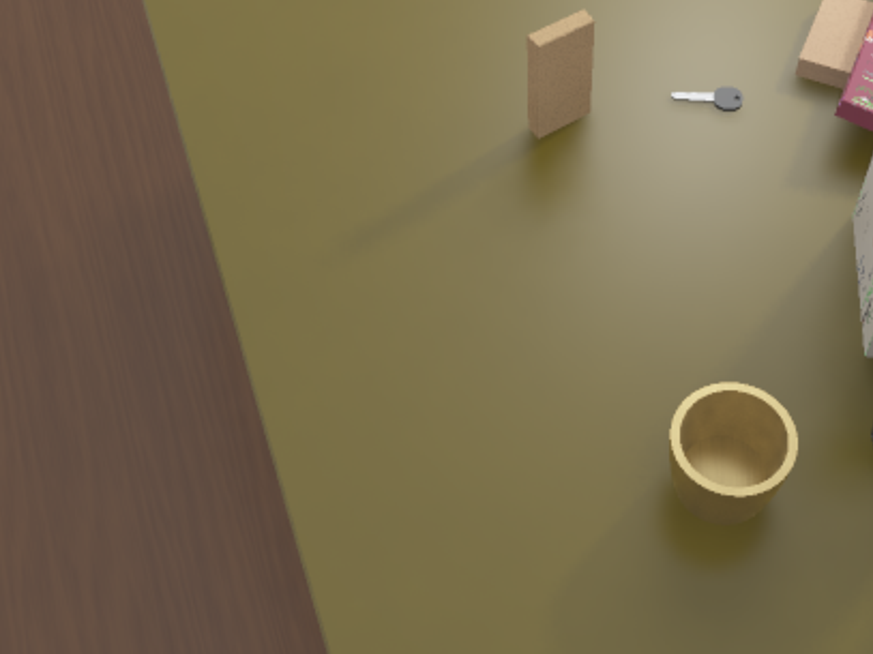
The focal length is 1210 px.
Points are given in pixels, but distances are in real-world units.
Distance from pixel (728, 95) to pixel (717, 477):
29.0 centimeters
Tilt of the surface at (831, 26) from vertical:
90 deg
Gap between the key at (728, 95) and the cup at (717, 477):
24.6 centimeters
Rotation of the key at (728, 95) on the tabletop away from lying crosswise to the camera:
8 deg
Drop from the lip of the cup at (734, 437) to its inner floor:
4.4 centimeters
